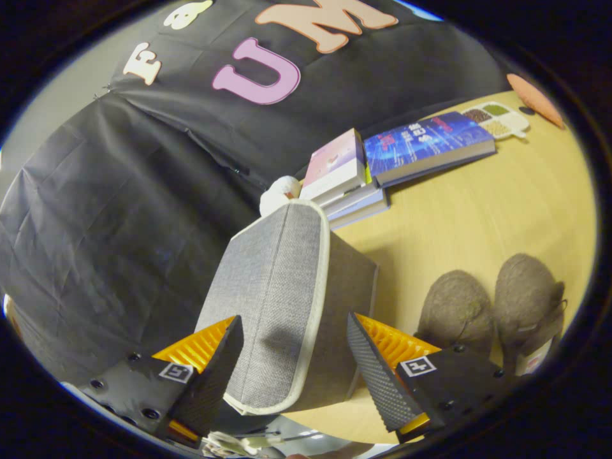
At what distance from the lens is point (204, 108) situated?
0.675 meters

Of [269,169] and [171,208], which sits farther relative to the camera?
[269,169]

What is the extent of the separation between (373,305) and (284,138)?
0.754 metres

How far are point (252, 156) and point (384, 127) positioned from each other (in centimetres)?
57.7

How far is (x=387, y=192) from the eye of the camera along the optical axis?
0.411 metres

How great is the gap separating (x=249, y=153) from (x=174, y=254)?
585 millimetres

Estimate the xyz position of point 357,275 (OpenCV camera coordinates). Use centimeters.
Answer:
(7.1, 7.1, 27.1)

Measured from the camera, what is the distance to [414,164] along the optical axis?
32.5 centimetres

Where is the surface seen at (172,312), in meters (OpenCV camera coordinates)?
(-0.507, 0.357, 0.619)

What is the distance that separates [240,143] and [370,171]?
0.682m

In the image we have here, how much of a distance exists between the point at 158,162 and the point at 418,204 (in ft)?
3.205

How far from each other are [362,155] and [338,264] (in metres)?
0.313

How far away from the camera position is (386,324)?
10.21 inches

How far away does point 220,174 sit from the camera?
2.927 feet

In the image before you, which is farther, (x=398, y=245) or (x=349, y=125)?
(x=349, y=125)

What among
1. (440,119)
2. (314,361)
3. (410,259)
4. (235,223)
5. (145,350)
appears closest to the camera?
(314,361)

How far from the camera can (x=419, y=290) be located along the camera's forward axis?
0.844ft

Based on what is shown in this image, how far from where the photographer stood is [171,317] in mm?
608

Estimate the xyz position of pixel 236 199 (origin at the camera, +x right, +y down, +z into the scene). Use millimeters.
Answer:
(-319, -159, 917)

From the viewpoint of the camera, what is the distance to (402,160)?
338 millimetres

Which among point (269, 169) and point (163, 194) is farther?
point (269, 169)

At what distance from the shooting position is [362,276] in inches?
11.00

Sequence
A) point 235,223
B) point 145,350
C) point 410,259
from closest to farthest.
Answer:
1. point 410,259
2. point 145,350
3. point 235,223
